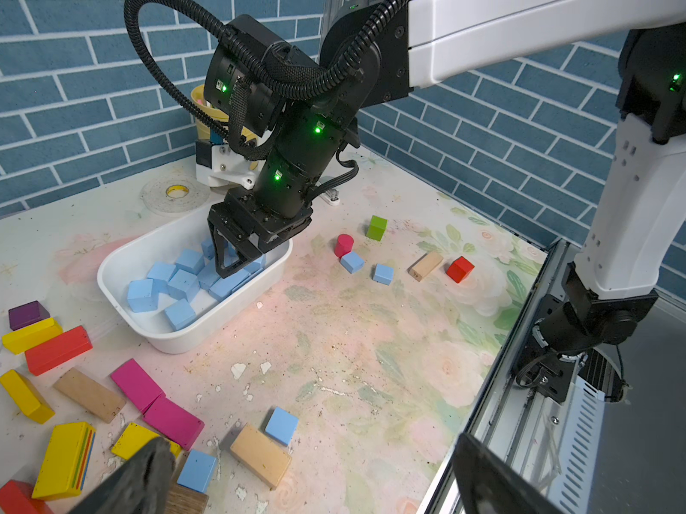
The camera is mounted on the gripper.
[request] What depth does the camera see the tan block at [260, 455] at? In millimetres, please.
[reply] 273
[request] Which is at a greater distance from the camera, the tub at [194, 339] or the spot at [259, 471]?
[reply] tub at [194, 339]
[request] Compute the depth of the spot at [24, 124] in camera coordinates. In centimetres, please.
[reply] 40.0
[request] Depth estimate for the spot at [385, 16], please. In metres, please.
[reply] 0.194
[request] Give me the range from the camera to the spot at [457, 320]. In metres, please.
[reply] 0.492
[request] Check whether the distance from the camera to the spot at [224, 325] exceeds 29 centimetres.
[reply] Yes
